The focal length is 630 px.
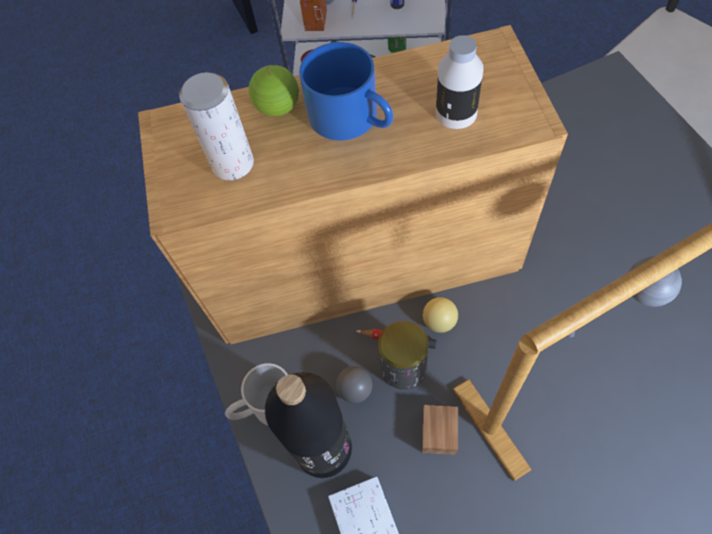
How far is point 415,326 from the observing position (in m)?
0.930

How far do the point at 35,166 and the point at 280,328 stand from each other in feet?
6.030

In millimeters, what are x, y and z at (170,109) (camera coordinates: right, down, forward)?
(-247, -209, 839)

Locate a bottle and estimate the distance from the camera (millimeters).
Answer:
(459, 84), 721 millimeters

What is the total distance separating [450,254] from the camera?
0.969m

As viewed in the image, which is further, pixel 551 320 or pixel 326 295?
pixel 326 295

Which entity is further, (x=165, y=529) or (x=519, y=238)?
(x=165, y=529)

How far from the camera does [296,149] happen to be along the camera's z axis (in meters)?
0.792

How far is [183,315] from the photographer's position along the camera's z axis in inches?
82.06

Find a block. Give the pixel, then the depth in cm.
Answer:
(440, 430), 92.8 cm

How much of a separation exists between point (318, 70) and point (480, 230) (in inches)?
12.95

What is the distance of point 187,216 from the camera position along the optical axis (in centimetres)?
75.6

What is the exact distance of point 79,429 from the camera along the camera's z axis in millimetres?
1928

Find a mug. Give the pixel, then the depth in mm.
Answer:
[340, 78], 818 mm

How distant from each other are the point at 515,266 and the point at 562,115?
0.368m

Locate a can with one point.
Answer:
[217, 125]

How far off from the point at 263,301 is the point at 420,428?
12.19 inches

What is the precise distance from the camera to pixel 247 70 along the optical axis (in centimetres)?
258.8

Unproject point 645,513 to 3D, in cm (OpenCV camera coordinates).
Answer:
(41.0, 34.8, 89.0)

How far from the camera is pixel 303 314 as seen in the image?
1025 millimetres
